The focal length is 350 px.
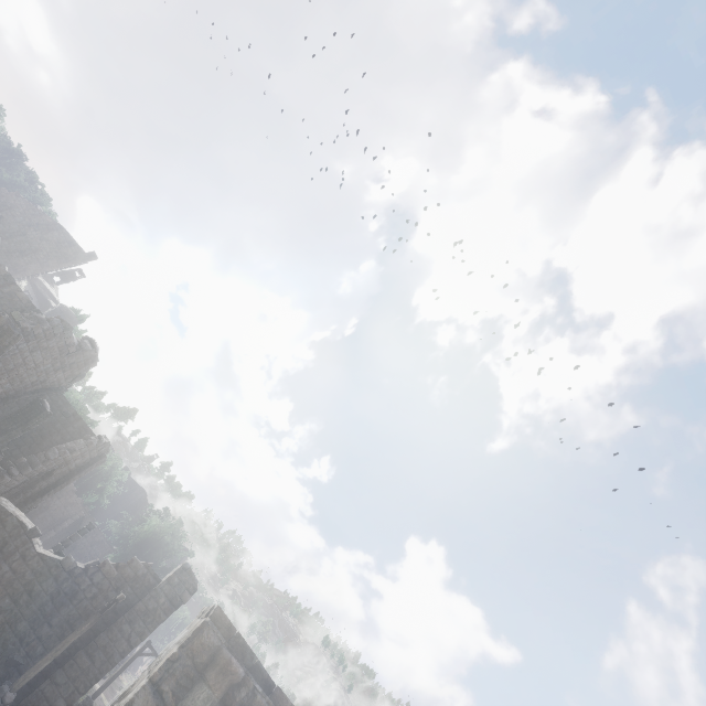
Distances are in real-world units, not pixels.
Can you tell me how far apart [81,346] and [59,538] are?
116 ft

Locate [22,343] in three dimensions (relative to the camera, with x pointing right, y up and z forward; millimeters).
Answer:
(-10734, 305, 11469)

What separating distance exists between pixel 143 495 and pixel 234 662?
5562 centimetres

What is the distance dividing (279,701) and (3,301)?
21.8 m

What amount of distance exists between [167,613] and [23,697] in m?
4.65

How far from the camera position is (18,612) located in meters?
13.3

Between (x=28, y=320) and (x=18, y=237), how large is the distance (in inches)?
2056

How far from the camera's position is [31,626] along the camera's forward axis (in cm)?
1335

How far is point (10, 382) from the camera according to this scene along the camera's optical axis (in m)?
12.5

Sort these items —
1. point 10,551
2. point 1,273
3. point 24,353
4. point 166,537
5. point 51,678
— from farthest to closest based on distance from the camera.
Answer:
point 166,537 > point 1,273 > point 10,551 > point 51,678 > point 24,353

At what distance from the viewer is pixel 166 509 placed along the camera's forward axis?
44250mm

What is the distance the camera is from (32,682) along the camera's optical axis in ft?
41.9

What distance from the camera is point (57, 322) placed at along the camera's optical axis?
12.1m

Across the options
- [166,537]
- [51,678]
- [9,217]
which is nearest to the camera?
[51,678]

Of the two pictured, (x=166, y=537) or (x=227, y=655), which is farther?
(x=166, y=537)

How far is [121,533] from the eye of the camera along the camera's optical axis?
4169cm

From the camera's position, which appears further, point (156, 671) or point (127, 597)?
point (127, 597)

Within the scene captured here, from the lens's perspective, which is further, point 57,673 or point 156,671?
point 57,673

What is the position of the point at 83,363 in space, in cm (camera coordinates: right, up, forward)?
(-1116, -43, 1461)

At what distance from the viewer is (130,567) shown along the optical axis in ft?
50.8

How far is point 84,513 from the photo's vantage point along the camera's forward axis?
3791 centimetres

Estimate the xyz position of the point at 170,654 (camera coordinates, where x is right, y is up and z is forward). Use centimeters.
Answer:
(-366, -605, 708)

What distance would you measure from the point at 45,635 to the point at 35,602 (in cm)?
126
